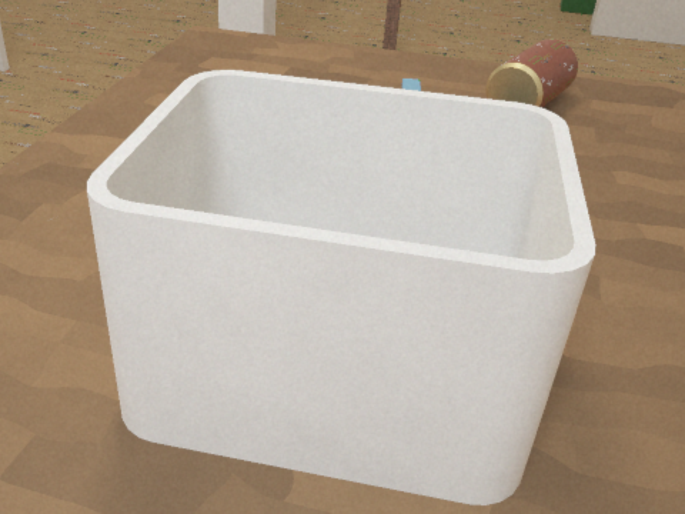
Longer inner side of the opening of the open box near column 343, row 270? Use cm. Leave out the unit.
22.0

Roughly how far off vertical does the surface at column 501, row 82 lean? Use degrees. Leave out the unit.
0

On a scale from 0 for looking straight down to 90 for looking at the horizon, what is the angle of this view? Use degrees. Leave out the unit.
56

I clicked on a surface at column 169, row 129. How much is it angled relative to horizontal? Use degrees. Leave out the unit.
90

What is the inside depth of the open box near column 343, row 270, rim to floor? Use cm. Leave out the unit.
14.5

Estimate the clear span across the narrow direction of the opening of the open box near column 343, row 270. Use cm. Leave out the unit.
17.1

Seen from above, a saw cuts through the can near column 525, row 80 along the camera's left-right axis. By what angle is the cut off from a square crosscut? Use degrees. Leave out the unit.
32

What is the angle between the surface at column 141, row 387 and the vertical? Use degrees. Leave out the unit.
0

